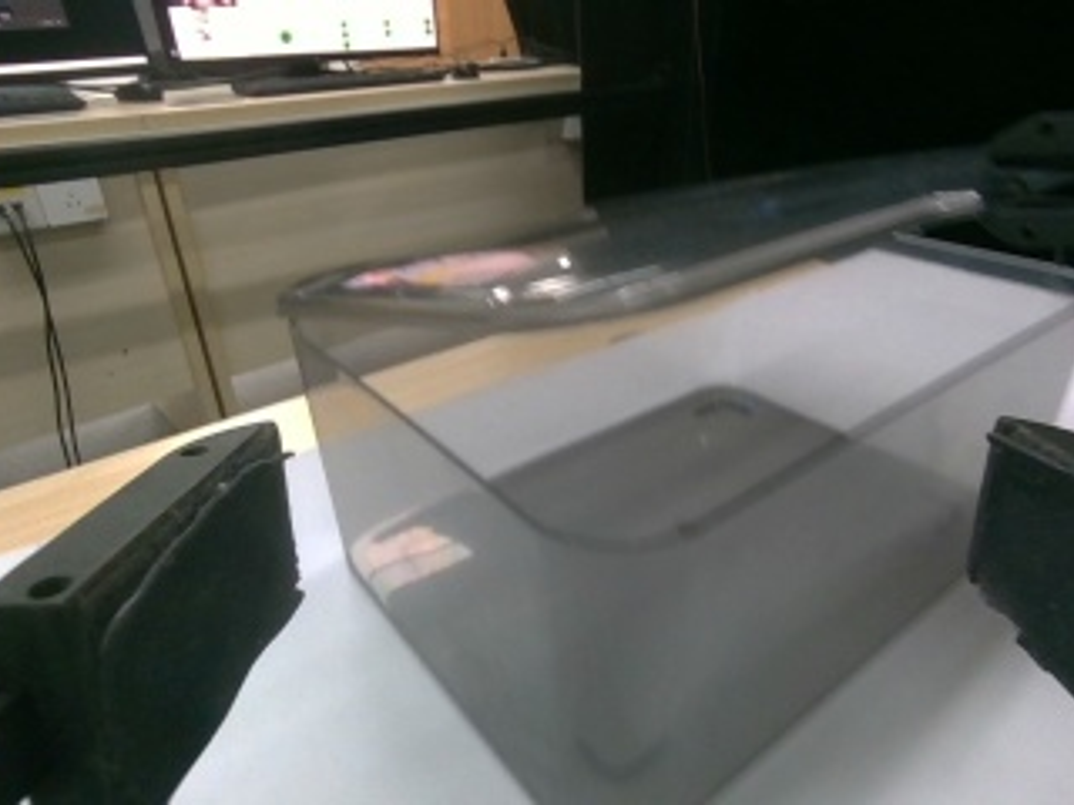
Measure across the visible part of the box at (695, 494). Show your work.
Actual size ≈ 24.5 cm
Edges: (356, 575), (1055, 410)
Apparent size = sqrt((1055 - 356)^2 + (575 - 410)^2) = 718 px
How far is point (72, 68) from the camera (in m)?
1.36
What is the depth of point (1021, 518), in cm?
8.5
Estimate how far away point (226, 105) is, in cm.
127.4
